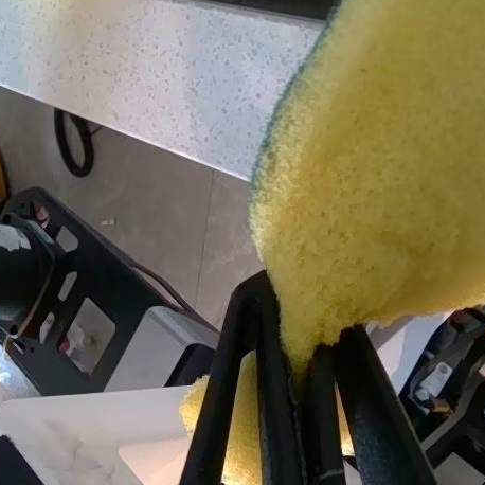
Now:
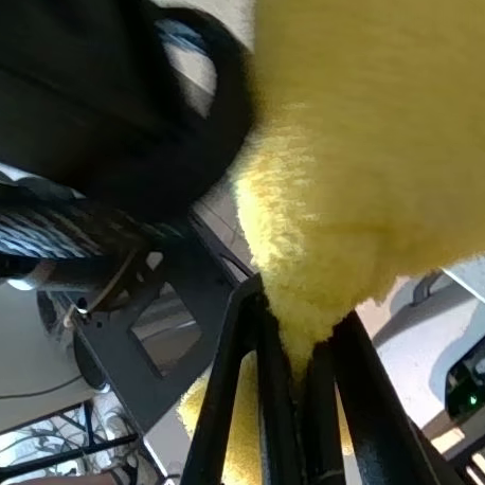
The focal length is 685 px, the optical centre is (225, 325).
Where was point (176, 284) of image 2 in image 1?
[95, 298]
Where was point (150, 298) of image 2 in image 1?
[73, 313]
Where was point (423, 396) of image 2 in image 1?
hidden
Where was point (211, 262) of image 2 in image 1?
[117, 268]
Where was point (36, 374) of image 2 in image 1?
out of view
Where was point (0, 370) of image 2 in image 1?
out of view
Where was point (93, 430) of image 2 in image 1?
out of view
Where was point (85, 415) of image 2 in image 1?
out of view
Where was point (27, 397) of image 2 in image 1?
out of view
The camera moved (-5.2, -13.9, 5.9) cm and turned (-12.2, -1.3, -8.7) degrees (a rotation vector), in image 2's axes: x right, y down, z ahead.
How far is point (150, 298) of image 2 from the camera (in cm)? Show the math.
Match in image 1: (73, 313)
Lens distortion: small
Without the rotation = (73, 313) rotated by (12.2, 1.3, 8.7) degrees = (100, 143)
Parallax in y = 143 - 298 = -155 px
Pixels from centre = 143 - 325 = -182 px
Depth = (focal length * move down - pixels from centre * move ahead) / parallax = (685 * (-13.9) - (-182) * 5.9) / (-155) = (-9521.5 - (-1073.8)) / (-155) = -8447.7 / (-155) = 54.5 cm
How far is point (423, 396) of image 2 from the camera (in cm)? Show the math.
Match in image 1: hidden, so can't triangulate
Depth ≈ 116.0 cm
